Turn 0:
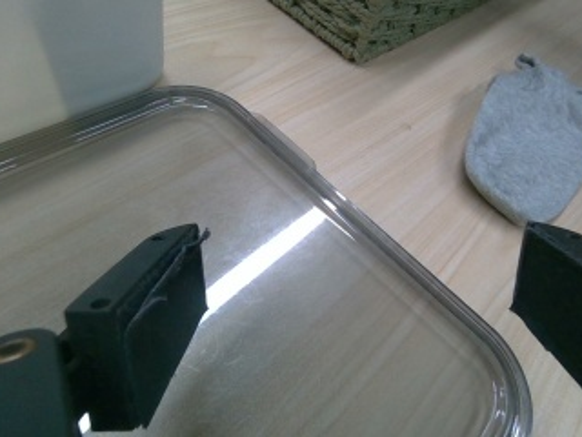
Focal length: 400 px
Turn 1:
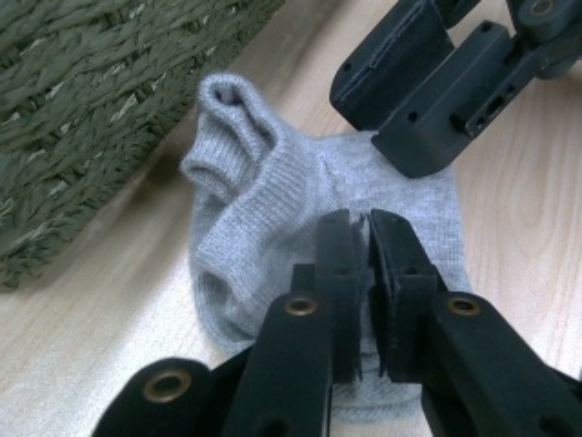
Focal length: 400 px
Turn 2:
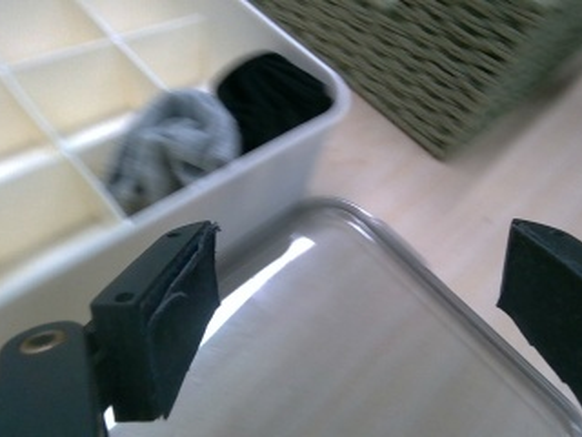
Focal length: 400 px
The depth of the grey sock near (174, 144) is 15.8 cm.
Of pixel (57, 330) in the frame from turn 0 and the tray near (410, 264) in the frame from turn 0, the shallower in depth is pixel (57, 330) in the frame from turn 0.
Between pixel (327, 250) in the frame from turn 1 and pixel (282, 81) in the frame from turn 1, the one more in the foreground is pixel (327, 250) in the frame from turn 1.
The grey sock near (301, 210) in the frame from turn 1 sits 8.9 cm from the camera.
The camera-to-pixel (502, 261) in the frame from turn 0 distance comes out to 17.3 cm.
